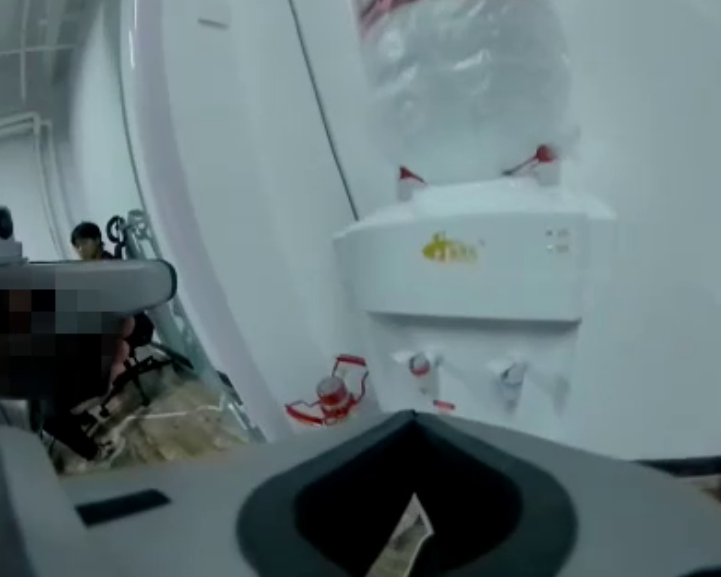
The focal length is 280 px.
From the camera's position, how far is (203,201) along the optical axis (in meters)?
0.622

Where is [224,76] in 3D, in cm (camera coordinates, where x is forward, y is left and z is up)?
(59.8, 37.3, 52.5)

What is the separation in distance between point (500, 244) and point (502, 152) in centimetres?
12.1

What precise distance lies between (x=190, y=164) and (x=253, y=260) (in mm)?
275

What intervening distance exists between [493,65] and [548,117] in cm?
8.1

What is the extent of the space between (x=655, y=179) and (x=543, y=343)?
352 mm

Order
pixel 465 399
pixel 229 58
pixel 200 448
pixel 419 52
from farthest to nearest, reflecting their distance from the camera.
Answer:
1. pixel 200 448
2. pixel 229 58
3. pixel 465 399
4. pixel 419 52

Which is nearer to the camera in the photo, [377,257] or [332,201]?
[377,257]

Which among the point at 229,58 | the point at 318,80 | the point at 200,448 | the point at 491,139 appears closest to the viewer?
the point at 491,139

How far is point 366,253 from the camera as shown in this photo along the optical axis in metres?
0.301

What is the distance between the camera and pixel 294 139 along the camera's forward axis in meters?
0.622

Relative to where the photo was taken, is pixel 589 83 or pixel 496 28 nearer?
pixel 496 28

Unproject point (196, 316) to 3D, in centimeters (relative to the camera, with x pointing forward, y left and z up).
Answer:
(65.9, 40.0, -6.7)

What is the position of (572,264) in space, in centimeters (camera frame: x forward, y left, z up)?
(18.3, -17.0, 1.9)

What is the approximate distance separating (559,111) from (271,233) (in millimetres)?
704

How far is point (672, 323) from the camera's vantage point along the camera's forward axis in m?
0.316

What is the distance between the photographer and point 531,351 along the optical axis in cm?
25.6

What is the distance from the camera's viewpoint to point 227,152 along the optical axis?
645 mm

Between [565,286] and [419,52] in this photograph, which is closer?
[565,286]

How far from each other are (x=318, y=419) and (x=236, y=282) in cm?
38.9

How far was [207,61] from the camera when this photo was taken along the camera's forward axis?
1.827 ft

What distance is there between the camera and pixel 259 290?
74.6cm

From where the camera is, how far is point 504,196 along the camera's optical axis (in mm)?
229
